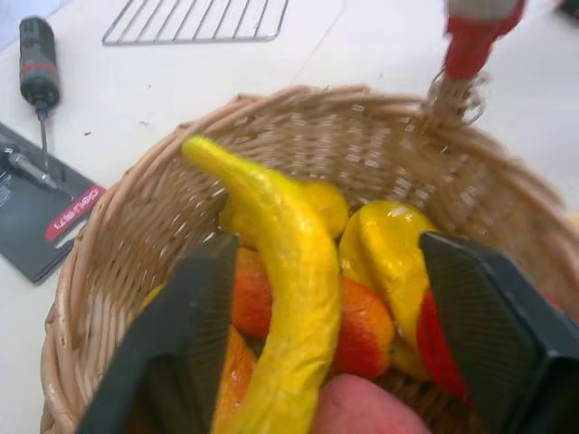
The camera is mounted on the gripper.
Seen from the camera, the banana at [289, 270] lies at a depth of 15.1 centimetres.
In this photo, of the point at [86, 368] and the point at [25, 269], the more distant one is the point at [25, 269].
From where the picture was taken, the point at [312, 280] is about 14.7 centimetres away.
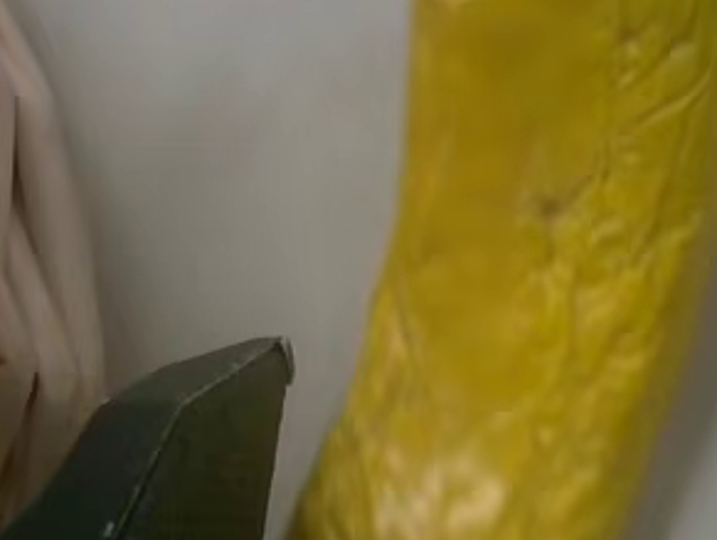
Seen from the camera, the banana at [538, 343] lies at a depth of 8.7 centimetres.
From where the picture was taken, the point at [227, 523] is about 8.0 centimetres away.
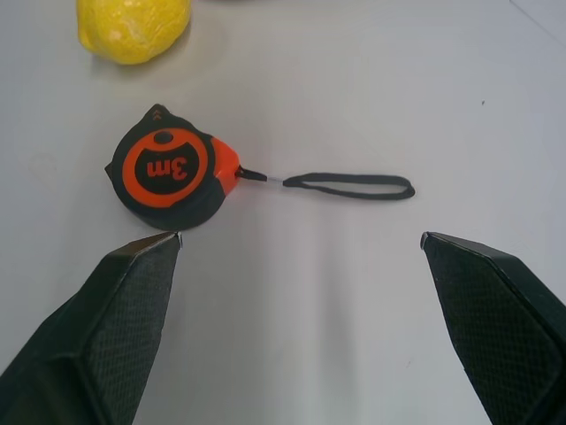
Seen from the camera, the lemon at [133, 29] lies at a depth of 19.9 centimetres.
From where the picture was taken, the point at [214, 222] is about 19.6 centimetres away.
